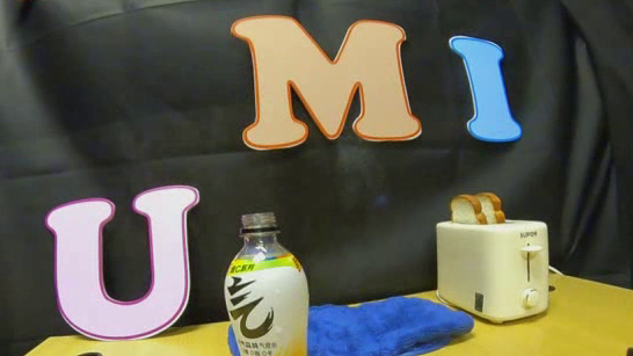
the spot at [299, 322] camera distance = 0.235 m
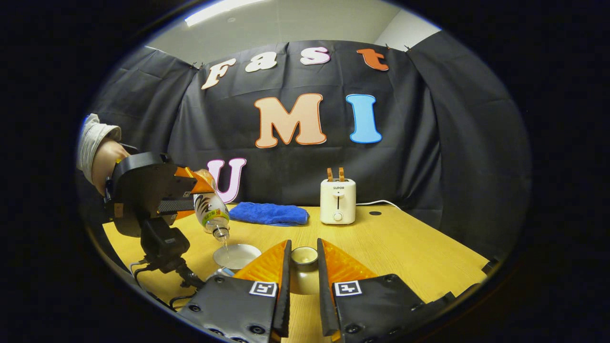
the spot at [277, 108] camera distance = 0.807 m
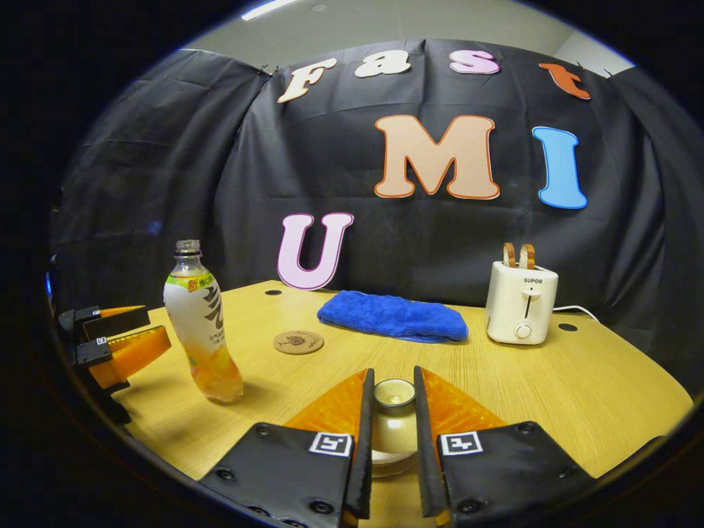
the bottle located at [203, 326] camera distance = 0.192 m
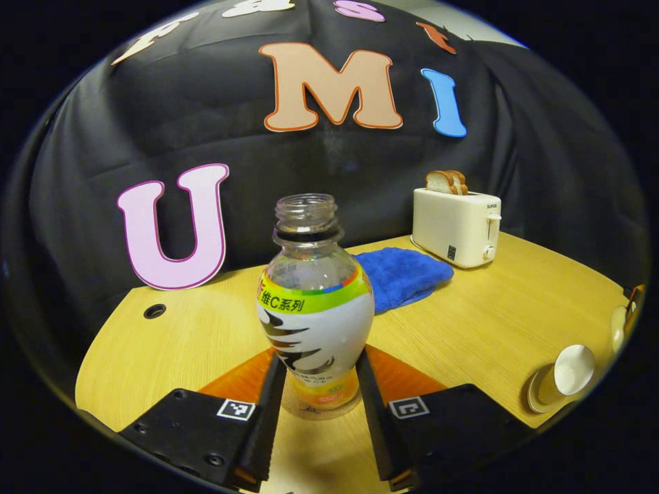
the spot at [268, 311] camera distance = 0.079 m
